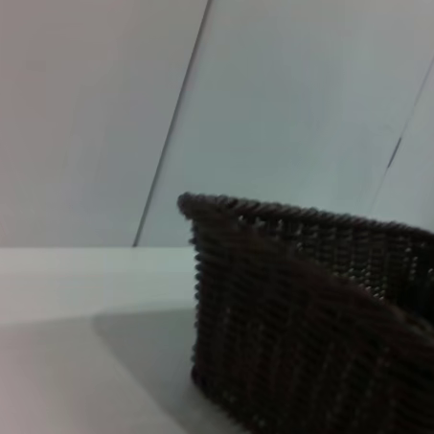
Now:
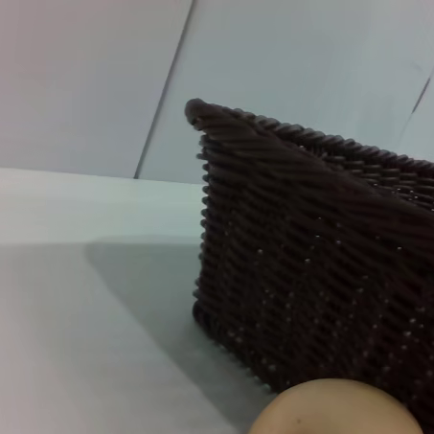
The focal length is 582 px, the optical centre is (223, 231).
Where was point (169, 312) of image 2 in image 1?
[170, 376]
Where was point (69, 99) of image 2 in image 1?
[74, 183]
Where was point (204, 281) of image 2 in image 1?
[200, 348]
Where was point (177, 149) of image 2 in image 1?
[171, 219]
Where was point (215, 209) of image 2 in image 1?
[206, 287]
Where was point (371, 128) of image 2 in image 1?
[348, 187]
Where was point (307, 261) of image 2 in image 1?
[284, 333]
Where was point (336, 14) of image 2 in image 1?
[308, 92]
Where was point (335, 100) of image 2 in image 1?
[313, 164]
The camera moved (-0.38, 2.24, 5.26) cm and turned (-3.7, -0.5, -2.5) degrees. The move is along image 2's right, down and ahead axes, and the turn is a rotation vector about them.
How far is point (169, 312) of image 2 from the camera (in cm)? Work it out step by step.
In image 1: (170, 376)
Lens distortion: small
With the camera's turn undone = (170, 376) rotated by (3.7, 0.5, 2.5) degrees = (170, 334)
Shift in y = 334 - 312 = 22 px
Pixels from centre = 334 - 231 = 103 px
Depth = (focal length * move down - pixels from centre * move ahead) / shift = (582 * 2.24 - 103 * 5.26) / 22 = (1303.68 - 541.78) / 22 = 761.9 / 22 = 34.6 cm
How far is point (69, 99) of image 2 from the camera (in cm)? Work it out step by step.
In image 1: (74, 183)
Lens distortion: small
With the camera's turn undone = (74, 183) rotated by (3.7, 0.5, 2.5) degrees = (81, 139)
Shift in y = 139 - 99 = 40 px
Pixels from centre = 139 - 231 = -92 px
Depth = (focal length * move down - pixels from centre * move ahead) / shift = (582 * 2.24 - (-92) * 5.26) / 40 = (1303.68 - (-483.92)) / 40 = 1787.6 / 40 = 44.7 cm
